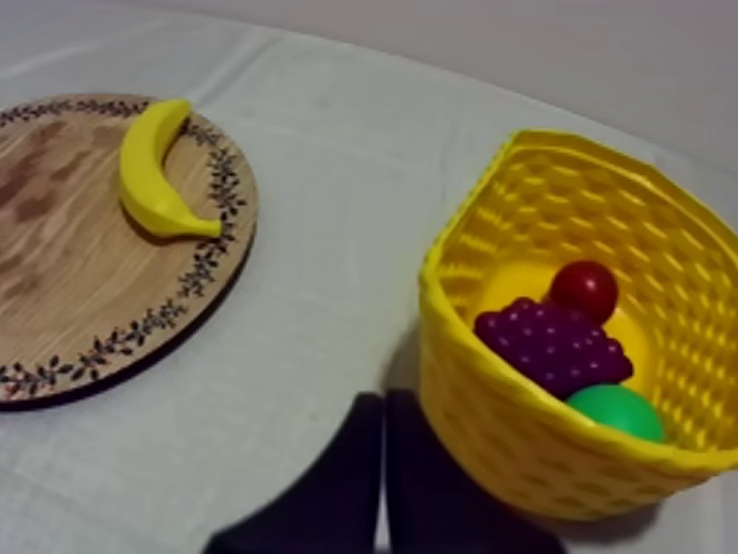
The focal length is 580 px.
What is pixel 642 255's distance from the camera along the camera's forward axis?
1.196ft

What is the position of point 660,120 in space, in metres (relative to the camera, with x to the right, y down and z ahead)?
(0.333, -0.183, 0.580)

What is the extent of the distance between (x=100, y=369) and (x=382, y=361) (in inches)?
6.17

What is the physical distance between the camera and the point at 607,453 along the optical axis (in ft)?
0.639

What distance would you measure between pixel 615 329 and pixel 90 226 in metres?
0.365

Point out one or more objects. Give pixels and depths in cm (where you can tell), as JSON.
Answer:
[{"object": "small red fruit", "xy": [584, 290], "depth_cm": 34.4}, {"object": "yellow basket", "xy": [514, 429], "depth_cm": 21.8}, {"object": "green fruit", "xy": [615, 414]}, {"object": "wooden board", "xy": [12, 251], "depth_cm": 32.5}, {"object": "banana", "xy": [158, 167], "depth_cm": 36.4}]

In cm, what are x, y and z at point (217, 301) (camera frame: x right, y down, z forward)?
(-9.0, 1.4, 33.2)

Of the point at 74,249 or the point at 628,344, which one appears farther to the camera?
the point at 628,344

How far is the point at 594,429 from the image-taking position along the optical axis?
0.193 m

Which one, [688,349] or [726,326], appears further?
[688,349]

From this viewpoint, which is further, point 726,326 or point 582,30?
point 582,30

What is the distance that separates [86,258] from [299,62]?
1.060 feet

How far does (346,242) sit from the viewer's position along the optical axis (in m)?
0.387

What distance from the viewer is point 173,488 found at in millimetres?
251

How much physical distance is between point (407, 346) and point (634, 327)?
0.555 feet

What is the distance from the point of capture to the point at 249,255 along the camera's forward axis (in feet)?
1.188

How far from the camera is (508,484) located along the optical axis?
0.248 metres

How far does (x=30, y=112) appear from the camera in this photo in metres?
0.417
